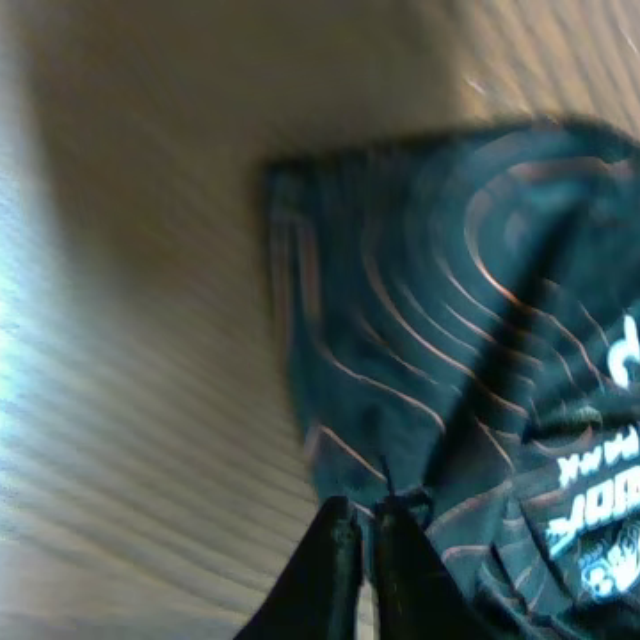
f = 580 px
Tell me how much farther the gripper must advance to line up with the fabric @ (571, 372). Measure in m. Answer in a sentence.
To be level with the fabric @ (571, 372), the gripper must still advance 0.147 m.

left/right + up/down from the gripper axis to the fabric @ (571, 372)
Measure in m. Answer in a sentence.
It's 0.091 m right and 0.060 m down in the gripper's frame.

